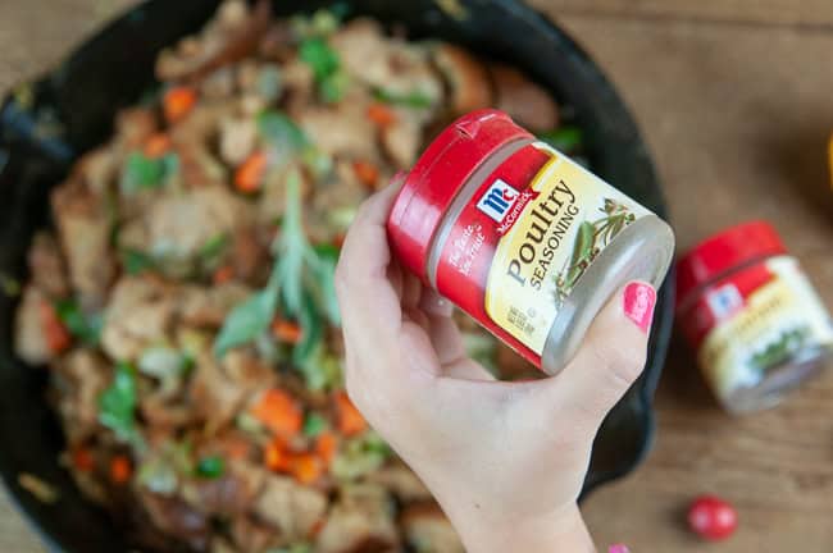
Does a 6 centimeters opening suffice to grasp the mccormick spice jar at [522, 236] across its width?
Yes
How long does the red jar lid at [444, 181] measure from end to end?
4.3 centimeters
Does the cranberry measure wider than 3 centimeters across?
No
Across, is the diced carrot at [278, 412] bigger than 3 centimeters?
No
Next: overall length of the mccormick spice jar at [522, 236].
6.5 centimeters
